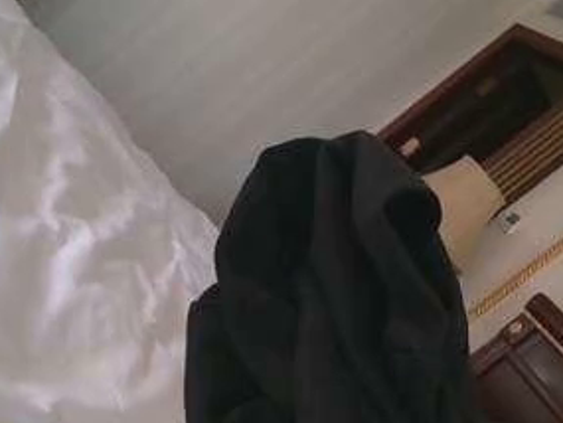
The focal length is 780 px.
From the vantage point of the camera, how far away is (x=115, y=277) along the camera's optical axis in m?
0.936

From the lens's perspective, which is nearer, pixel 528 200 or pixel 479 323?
pixel 479 323

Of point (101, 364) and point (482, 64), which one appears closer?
point (101, 364)

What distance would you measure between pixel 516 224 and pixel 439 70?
1324 mm

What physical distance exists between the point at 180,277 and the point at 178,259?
80mm

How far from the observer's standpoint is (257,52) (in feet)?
12.277

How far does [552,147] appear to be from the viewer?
3041 mm

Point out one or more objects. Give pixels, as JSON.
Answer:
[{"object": "dark cloth", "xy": [322, 321]}]

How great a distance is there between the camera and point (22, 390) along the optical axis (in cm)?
58.6

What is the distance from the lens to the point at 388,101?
3.978 metres

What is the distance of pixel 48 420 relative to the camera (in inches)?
23.07

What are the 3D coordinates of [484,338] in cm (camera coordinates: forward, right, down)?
(255.3, 68.5, 42.9)

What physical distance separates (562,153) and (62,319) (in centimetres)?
261.5

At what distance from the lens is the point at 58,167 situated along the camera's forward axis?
107.7 cm

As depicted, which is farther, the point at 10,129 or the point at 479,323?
the point at 479,323

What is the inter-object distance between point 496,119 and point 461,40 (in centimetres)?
43.1

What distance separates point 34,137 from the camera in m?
1.071

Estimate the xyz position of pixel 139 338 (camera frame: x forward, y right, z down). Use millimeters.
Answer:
(853, -152, 139)
